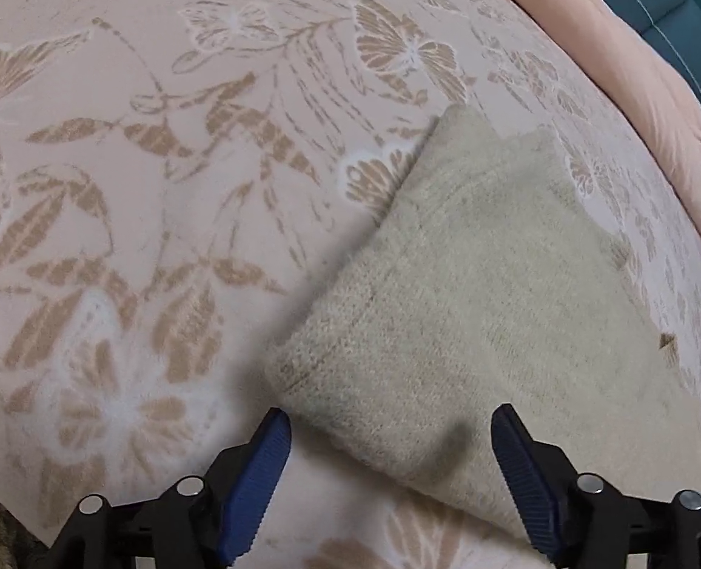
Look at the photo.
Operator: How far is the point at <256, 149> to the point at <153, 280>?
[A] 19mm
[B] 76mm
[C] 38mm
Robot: [B]
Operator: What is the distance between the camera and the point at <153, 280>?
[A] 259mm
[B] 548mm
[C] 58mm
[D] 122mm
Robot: [D]
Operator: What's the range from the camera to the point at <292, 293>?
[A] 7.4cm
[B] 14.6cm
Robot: [B]
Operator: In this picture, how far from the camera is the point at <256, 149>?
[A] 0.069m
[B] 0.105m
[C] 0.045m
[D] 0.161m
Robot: [D]
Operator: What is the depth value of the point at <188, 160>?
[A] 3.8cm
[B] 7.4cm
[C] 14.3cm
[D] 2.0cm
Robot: [C]
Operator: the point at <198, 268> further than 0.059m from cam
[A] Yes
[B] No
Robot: [A]
